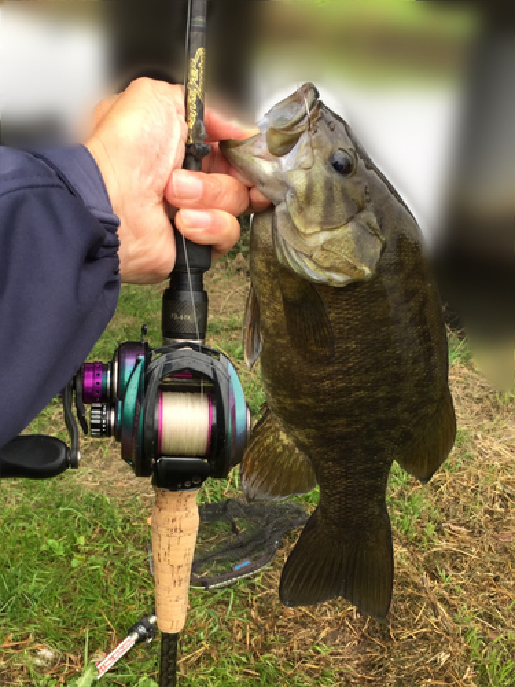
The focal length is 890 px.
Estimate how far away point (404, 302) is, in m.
0.523
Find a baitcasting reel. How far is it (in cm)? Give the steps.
Location: (166, 411)
Edges: (77, 374), (246, 443)
Span in pixels = sqrt((246 - 77)^2 + (443 - 374)^2) = 183 px
Physical span ≈ 9.6 cm
Depth = focal length * physical span / span in pixels = 890 * 9.6 / 183 = 46.7 cm
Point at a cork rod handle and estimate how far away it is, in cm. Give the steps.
Location: (173, 555)
Edges: (169, 632), (176, 492)
Span in pixels = sqrt((176 - 169)^2 + (632 - 492)^2) = 140 px
Physical span ≈ 8.9 cm
Depth = focal length * physical span / span in pixels = 890 * 8.9 / 140 = 56.6 cm
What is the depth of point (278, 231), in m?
0.514
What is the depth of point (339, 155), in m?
0.514
